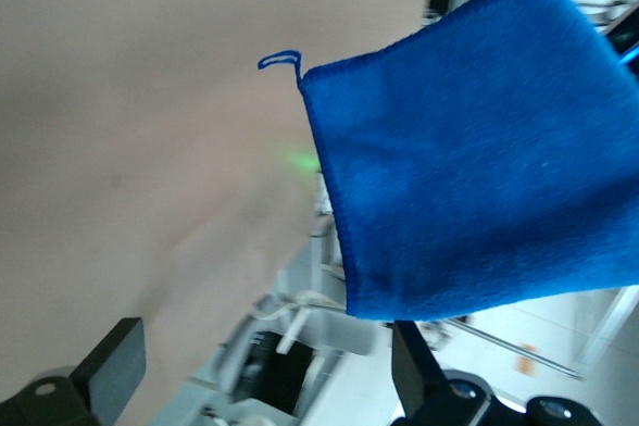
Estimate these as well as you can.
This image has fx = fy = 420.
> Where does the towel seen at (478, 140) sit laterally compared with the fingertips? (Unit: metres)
Right by 0.073 metres
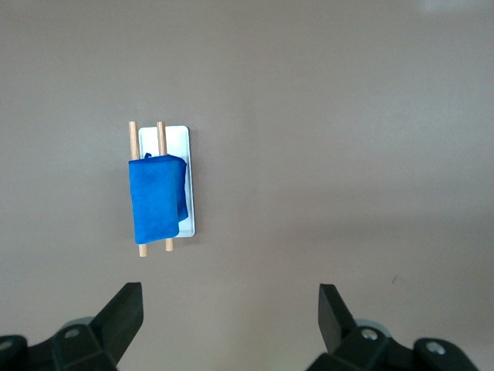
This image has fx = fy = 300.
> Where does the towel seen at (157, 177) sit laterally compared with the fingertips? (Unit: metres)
Left by 0.154 metres
